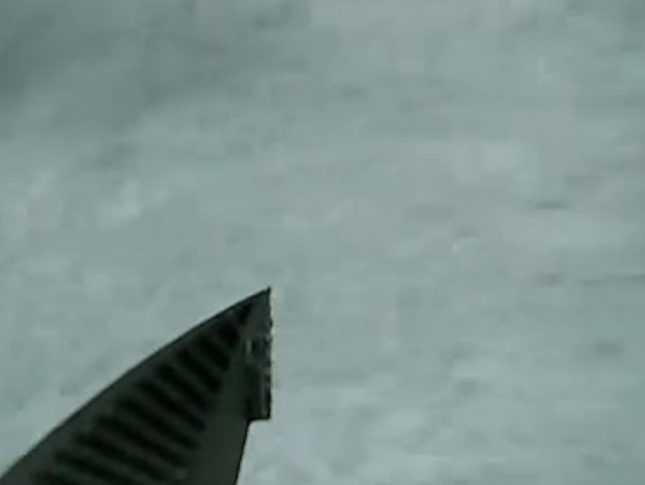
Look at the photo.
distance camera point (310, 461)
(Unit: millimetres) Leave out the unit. 236
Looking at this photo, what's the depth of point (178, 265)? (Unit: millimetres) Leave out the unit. 225
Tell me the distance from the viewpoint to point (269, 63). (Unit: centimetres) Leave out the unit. 20.9
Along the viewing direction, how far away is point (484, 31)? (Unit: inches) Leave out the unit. 8.0
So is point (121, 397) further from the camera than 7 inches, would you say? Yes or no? no
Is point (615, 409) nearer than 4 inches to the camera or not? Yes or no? no
